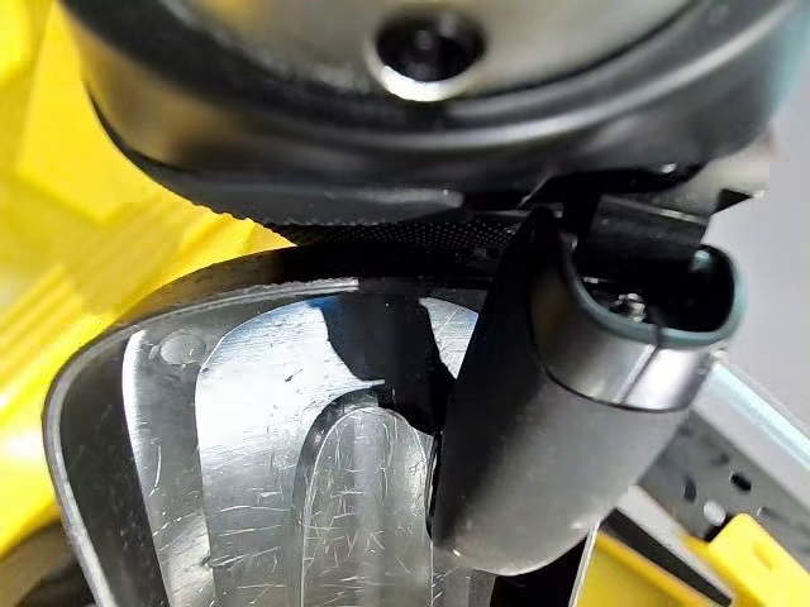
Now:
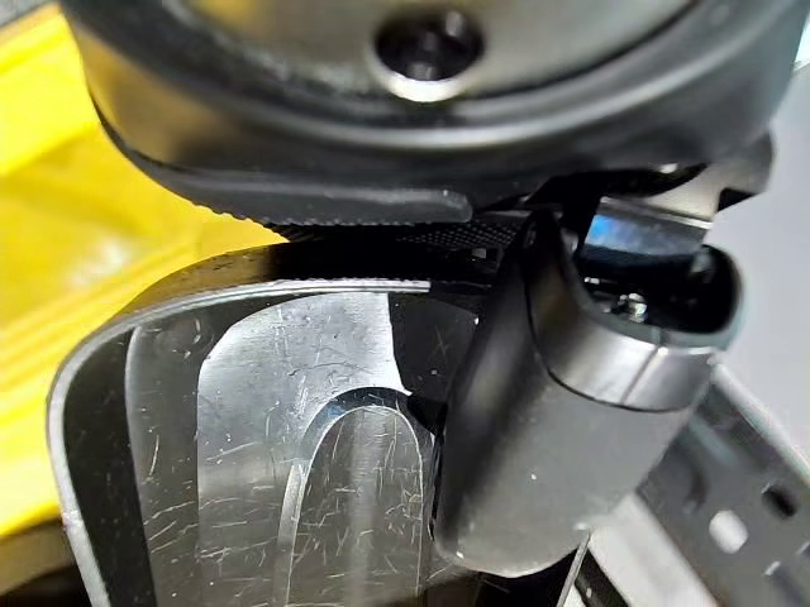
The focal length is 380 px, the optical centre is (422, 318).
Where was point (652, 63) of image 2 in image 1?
on the gripper
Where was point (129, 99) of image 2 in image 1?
on the gripper
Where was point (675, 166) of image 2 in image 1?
on the gripper
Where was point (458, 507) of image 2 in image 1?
on the gripper
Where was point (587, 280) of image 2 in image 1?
on the gripper
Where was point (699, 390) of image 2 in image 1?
on the gripper
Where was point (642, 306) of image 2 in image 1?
on the gripper
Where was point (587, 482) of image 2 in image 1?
on the gripper
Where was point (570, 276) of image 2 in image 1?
on the gripper
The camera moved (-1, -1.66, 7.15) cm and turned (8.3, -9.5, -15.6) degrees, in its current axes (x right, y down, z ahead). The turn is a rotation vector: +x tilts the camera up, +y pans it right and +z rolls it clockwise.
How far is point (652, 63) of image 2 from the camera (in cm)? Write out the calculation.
Same point in image 1: it moves with the camera, so can't triangulate
Depth ≈ 4.1 cm
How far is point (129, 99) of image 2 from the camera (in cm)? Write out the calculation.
Same point in image 1: it moves with the camera, so can't triangulate
Depth ≈ 4.7 cm
